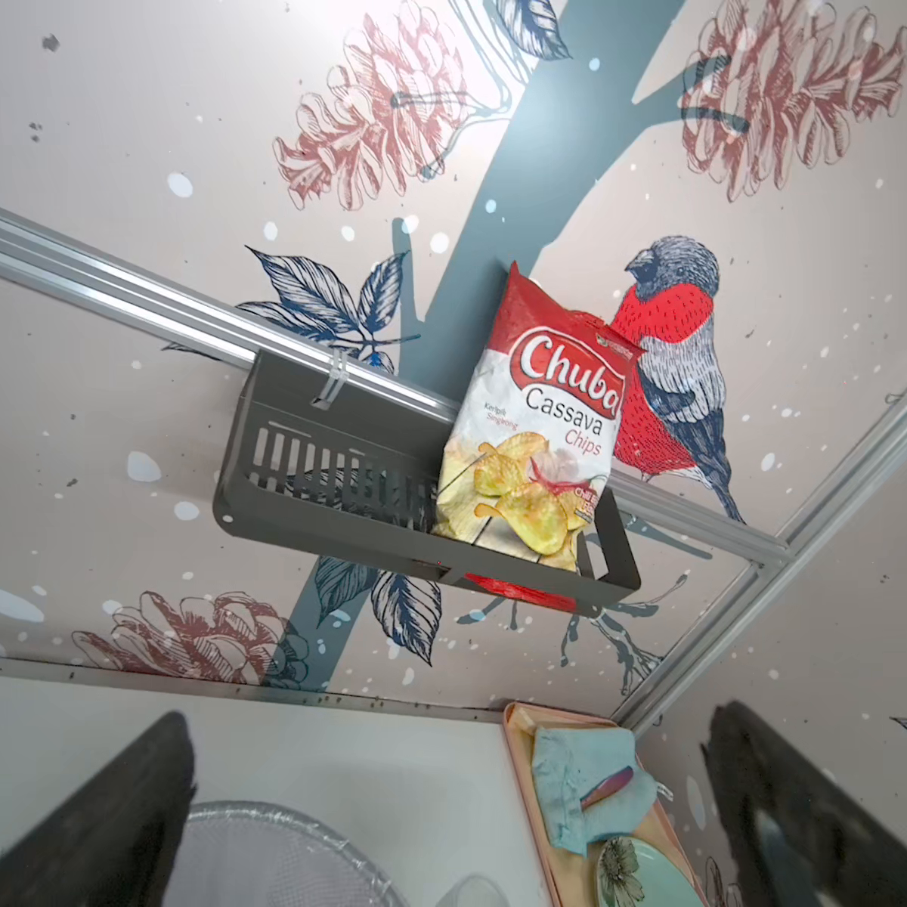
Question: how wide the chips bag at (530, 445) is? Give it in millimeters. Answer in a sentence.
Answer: Side to side, the width of the chips bag at (530, 445) is about 155 millimeters.

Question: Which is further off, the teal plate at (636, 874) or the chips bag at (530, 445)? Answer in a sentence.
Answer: Ranking the teal plate at (636, 874) and the chips bag at (530, 445) by depth, the farther comes out as the teal plate.

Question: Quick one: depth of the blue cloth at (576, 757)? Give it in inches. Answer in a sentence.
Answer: From the viewpoint of this photo, the blue cloth at (576, 757) is 30.9 inches away.

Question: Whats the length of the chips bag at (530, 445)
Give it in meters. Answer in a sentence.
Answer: The longest visible dimension of the chips bag at (530, 445) is 0.225 meters.

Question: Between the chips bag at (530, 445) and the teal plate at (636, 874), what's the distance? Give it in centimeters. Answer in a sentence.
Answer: The direct distance between the chips bag at (530, 445) and the teal plate at (636, 874) works out to 60.8 centimeters.

